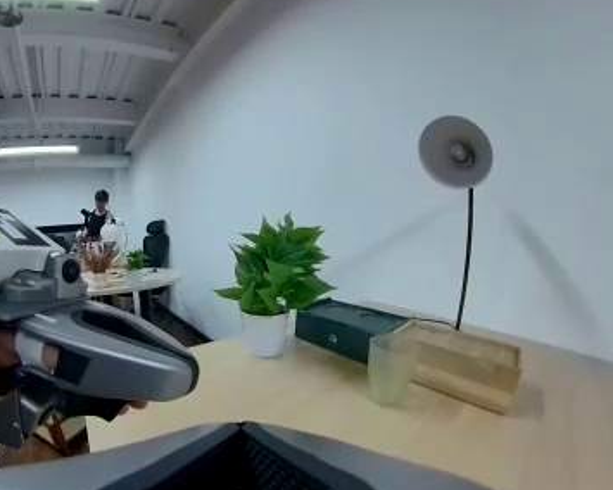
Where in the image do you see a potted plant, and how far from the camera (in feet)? (277,283), 1.4 ft
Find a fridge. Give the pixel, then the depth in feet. Not in frame.
